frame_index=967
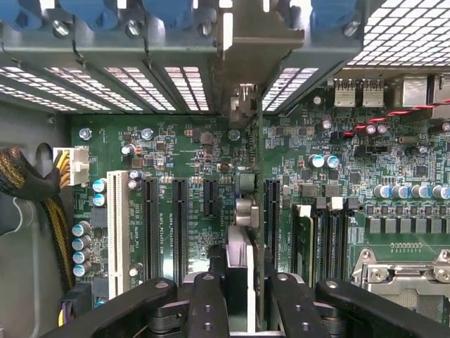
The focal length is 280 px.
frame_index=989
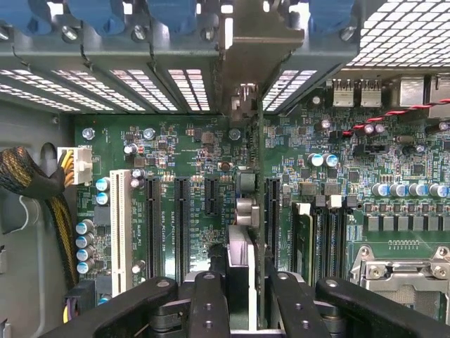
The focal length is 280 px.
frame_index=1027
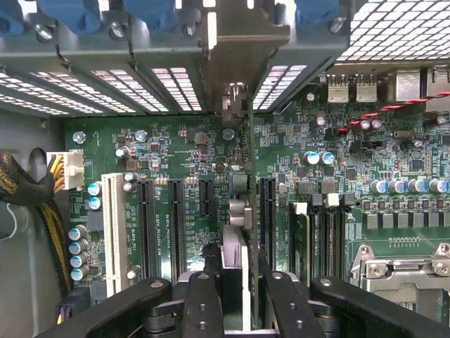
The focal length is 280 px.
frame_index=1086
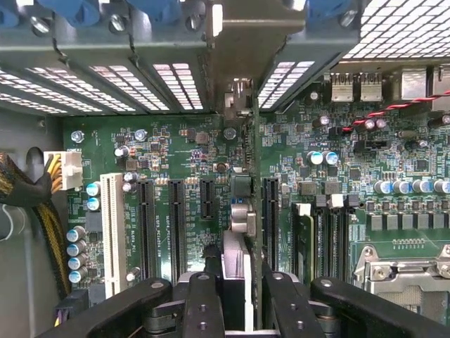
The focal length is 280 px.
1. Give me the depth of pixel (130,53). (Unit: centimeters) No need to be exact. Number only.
8
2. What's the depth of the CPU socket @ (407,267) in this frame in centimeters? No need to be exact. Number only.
18
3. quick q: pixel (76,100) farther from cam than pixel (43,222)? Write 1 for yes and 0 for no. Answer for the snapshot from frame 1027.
0
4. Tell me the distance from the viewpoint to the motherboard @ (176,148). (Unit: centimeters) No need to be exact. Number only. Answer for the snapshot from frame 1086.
18
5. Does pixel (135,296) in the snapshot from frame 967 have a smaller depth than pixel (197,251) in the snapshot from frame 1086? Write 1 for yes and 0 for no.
1
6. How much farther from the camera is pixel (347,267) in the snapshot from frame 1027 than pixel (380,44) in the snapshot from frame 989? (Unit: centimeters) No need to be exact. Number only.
7
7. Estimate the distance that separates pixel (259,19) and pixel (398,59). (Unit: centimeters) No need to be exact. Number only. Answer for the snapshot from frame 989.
10
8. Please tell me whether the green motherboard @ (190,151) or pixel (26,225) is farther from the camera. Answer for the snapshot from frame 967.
green motherboard @ (190,151)
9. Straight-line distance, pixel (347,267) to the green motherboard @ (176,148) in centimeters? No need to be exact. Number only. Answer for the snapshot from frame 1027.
14
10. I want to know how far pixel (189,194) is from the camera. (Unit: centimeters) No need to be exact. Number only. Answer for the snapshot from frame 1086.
18
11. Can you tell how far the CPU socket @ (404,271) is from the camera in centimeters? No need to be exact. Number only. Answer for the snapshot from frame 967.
19
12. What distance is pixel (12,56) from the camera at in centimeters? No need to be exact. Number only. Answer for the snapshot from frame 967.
8
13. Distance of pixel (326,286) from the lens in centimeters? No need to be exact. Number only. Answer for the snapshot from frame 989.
10
